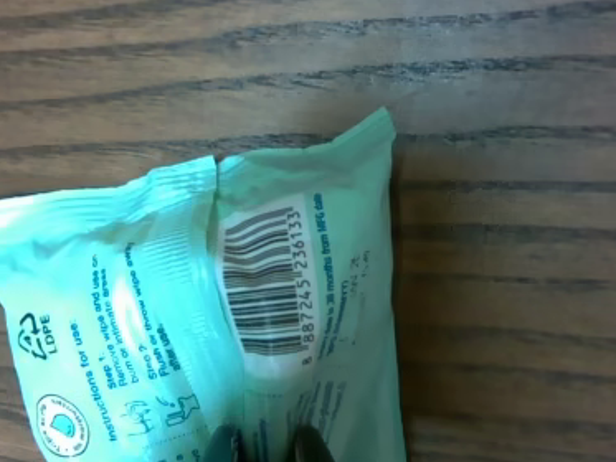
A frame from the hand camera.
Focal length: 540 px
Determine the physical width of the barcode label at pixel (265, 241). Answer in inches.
approx. 0.6 in

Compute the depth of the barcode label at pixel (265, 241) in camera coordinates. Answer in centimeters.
approx. 8.2 cm

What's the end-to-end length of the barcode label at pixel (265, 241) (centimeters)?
approx. 2.3 cm

